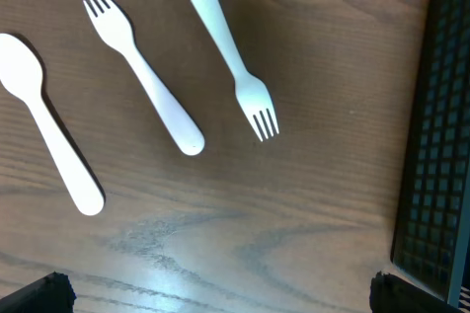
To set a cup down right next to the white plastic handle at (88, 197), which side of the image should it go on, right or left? Left
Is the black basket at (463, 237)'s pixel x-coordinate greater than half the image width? Yes
